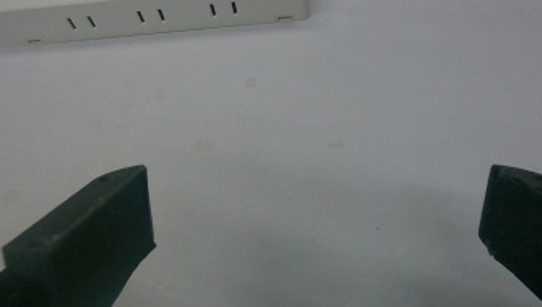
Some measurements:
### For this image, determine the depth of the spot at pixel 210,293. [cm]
About 11.9 cm.

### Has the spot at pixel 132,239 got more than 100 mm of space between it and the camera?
Nope.

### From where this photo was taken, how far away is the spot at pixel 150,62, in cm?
About 19.9 cm.

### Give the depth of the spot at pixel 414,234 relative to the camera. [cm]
About 12.2 cm.

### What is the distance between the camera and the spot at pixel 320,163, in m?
About 0.145 m.

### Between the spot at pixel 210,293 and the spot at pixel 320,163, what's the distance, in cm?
About 6.6 cm.

